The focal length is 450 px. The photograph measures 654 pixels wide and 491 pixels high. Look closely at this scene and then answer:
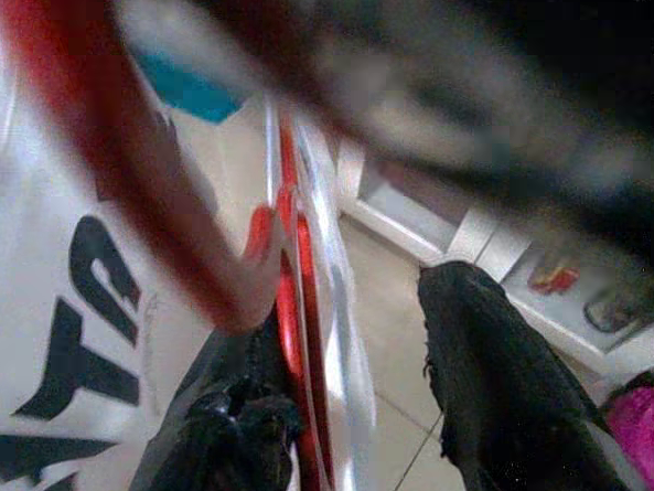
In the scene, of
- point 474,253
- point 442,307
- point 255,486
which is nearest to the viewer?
point 255,486

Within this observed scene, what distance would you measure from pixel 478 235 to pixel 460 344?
763mm

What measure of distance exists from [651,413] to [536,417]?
0.862m

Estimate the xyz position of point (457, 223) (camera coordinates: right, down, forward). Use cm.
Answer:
(27.8, -4.7, 94.0)

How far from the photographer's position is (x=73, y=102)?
70 mm

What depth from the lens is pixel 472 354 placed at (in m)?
0.071

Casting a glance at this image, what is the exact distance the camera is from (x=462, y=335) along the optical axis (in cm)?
7.5

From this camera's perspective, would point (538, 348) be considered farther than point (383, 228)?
No

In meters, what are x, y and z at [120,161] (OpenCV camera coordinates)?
(-0.036, -0.015, 0.078)

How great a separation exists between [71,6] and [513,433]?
0.298ft

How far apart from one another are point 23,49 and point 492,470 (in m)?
0.088

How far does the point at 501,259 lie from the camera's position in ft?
2.619

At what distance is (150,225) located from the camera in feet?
0.290

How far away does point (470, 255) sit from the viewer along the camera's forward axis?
83.5 centimetres

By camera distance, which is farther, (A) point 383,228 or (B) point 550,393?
(A) point 383,228

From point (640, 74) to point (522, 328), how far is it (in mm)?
46

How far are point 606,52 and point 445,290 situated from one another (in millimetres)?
48

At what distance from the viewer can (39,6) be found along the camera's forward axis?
75mm

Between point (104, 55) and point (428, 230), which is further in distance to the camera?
point (428, 230)

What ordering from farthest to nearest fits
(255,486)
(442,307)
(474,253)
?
(474,253) → (442,307) → (255,486)

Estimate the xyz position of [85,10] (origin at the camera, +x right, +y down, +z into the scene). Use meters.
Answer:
(-0.037, -0.036, 0.068)

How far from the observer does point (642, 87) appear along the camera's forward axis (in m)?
0.072

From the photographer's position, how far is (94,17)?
69 millimetres
